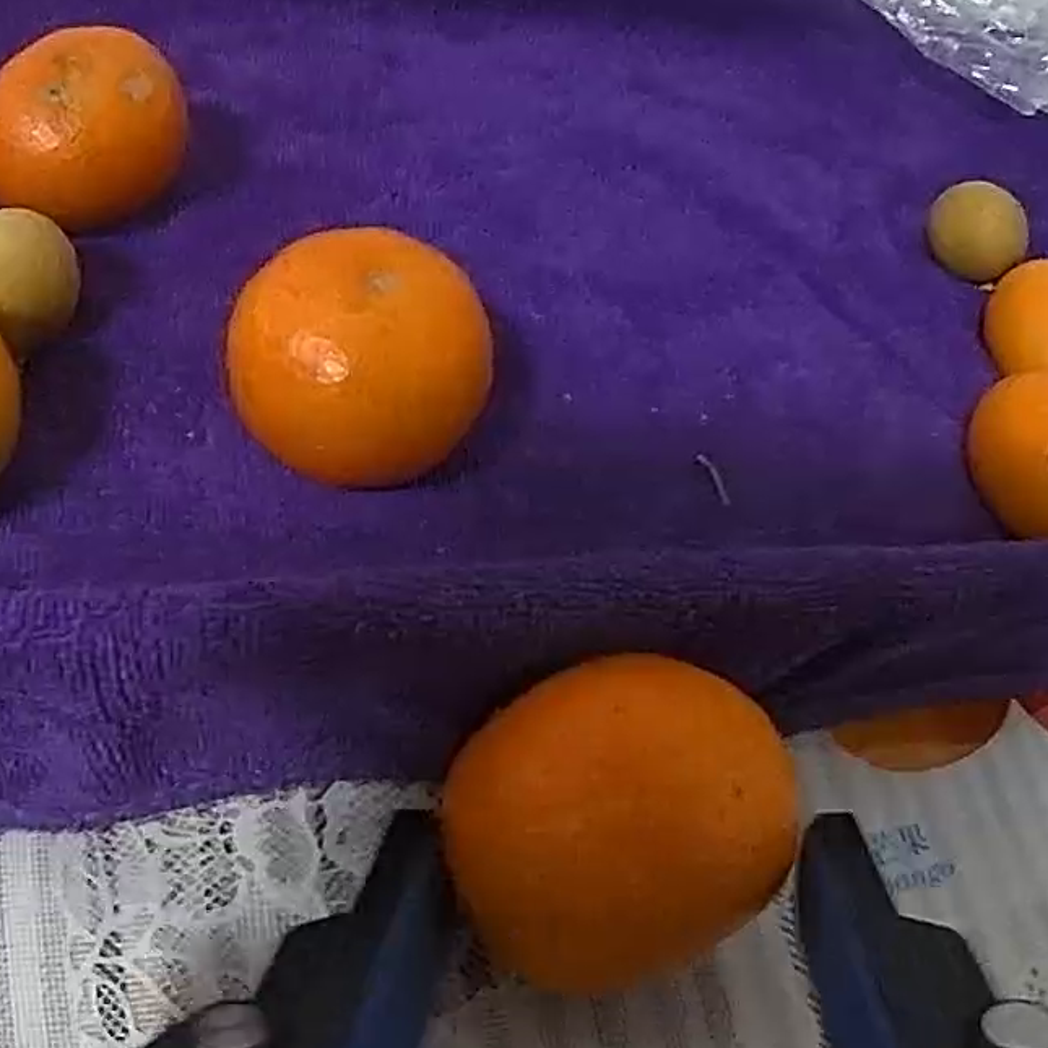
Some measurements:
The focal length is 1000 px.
Operator: What is the Euclidean distance between the purple towel at (476,140) and the large orange at (621,821)?
A) 4 centimetres
B) 8 centimetres
C) 17 centimetres
D) 2 centimetres
Robot: C) 17 centimetres
Operator: is the large orange at (621,821) over 2 centimetres wide
A) Yes
B) No
Robot: A) Yes
Operator: Which has the larger depth value, the large orange at (621,821) or the purple towel at (476,140)?
A) the purple towel
B) the large orange
Robot: A) the purple towel
